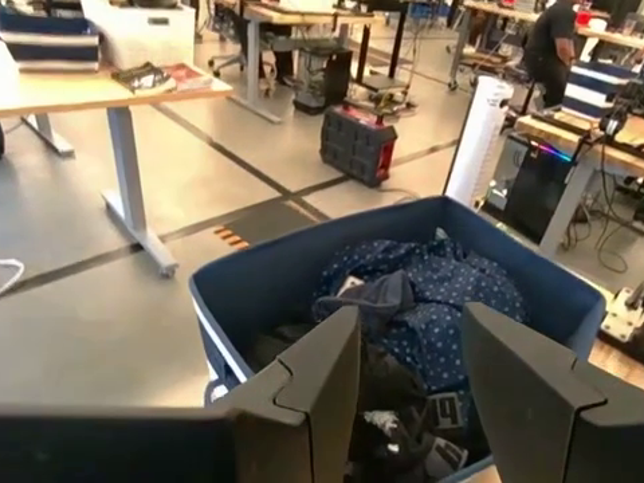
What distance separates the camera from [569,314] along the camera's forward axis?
0.478 m

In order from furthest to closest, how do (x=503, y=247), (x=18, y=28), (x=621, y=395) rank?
(x=18, y=28) → (x=503, y=247) → (x=621, y=395)

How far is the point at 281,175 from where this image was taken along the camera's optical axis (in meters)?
3.137

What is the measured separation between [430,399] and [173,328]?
1605 mm

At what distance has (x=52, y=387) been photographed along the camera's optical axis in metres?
1.585

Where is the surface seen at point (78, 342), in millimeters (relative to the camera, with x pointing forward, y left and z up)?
(1750, 924, -388)

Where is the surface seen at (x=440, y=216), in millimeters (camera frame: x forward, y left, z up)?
(632, -177, 37)

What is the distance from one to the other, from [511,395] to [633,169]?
2403 millimetres

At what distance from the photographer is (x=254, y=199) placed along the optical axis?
2.806 metres

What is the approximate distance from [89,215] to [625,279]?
315.0 centimetres

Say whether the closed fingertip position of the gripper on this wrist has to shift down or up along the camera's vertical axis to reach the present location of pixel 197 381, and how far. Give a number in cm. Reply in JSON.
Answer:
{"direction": "down", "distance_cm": 49.9}

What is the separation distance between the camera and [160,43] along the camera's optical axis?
1734 mm

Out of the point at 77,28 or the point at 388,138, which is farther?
the point at 388,138

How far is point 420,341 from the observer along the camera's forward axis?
452 mm

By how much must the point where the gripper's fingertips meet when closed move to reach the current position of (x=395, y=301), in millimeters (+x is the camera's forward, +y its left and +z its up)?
(370, -61, -46)

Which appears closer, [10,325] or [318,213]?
[10,325]

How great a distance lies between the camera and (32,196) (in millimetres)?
2518

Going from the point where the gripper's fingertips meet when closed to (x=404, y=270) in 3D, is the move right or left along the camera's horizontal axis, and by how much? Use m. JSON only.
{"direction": "right", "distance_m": 0.084}

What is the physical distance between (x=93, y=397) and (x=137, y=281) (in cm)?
61.9

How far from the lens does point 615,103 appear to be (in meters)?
2.212

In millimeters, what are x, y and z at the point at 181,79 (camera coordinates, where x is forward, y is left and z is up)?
(1685, 518, 605)

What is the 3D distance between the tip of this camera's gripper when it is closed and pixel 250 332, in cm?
42.6

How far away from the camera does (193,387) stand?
1.630 metres

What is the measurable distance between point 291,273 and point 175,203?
230.3 cm

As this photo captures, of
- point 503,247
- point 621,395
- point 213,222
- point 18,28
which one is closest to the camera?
point 621,395

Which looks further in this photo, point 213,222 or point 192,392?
point 213,222

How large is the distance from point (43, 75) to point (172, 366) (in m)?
1.126
